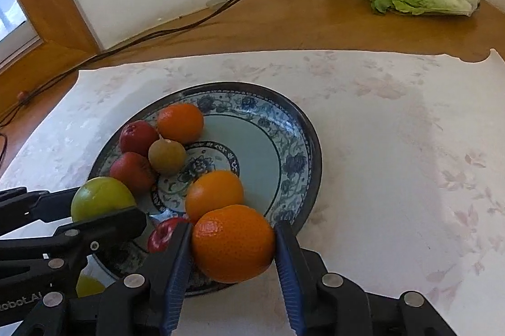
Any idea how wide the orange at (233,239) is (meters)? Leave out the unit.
0.034
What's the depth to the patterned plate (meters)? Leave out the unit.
0.206
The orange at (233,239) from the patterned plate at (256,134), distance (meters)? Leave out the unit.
0.115
